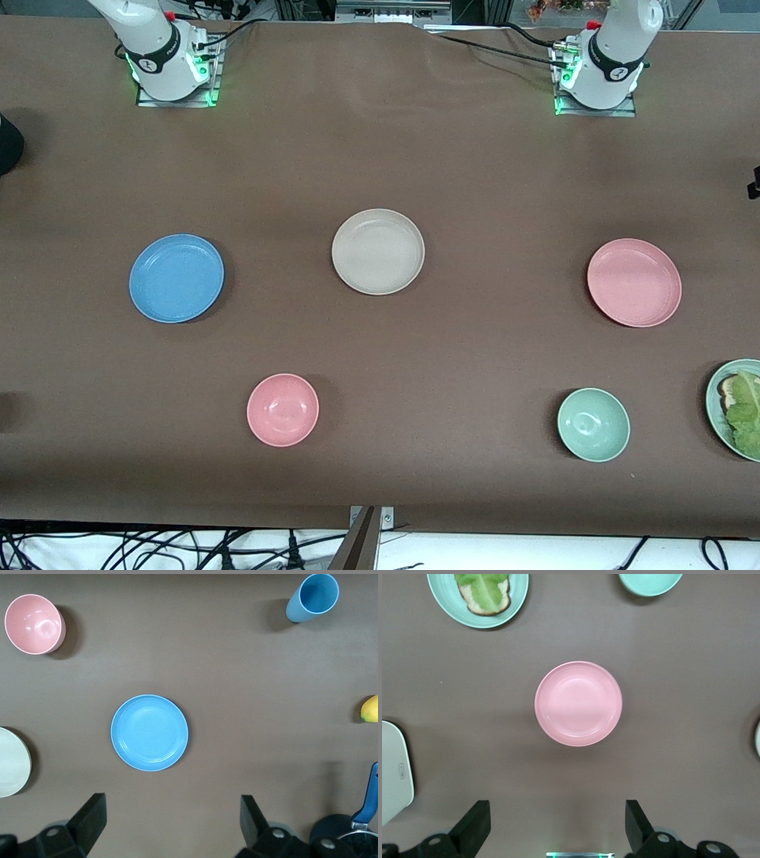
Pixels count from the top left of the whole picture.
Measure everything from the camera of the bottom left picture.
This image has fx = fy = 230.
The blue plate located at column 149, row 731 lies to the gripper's left.
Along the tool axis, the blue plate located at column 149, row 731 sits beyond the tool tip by 0.44 m.
